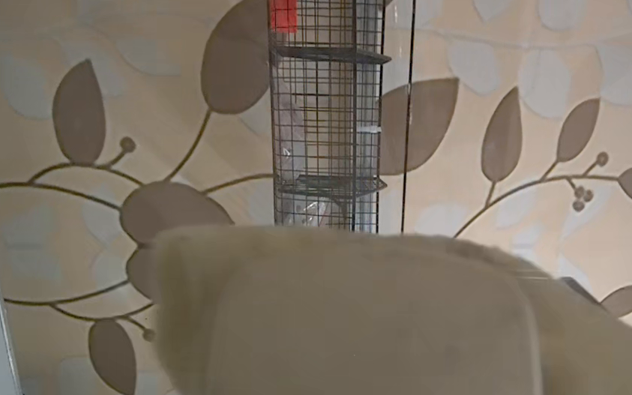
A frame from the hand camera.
depth of the spot at (277, 49)
[meters] The camera is 0.540 m from the spot at (277, 49).
Give the 3D distance separating the spot at (605, 260) and the spot at (540, 64). [meters] I get 0.268 m.
From where this photo was taken, how far away is the spot at (211, 166), in meters? 0.642 m from the camera.
Judge whether the spot at (605, 260) lies more than 0.89 m away from the camera. Reply YES or NO. NO
So how far away from us is the spot at (617, 270) in this picture, in meters? I'd say 0.657 m.
How far into the scene is the spot at (91, 72), counting from the camera, in meters? It's roughly 0.622 m from the lens.
